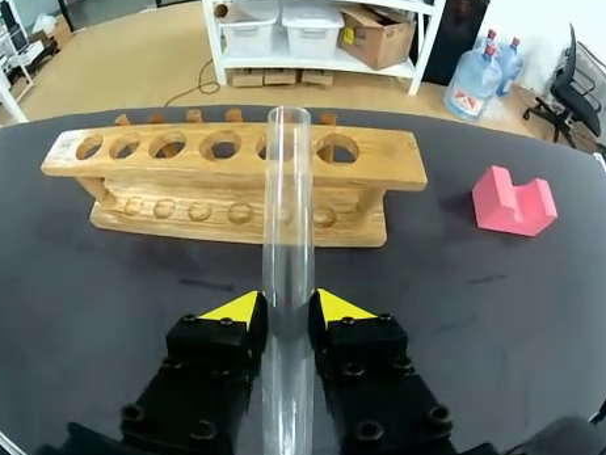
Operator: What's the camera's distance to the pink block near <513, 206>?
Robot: 180 millimetres
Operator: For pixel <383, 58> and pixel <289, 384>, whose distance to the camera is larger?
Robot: pixel <383, 58>
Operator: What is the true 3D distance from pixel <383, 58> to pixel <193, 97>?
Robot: 1088 millimetres
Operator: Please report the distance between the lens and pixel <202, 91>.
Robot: 1409 millimetres
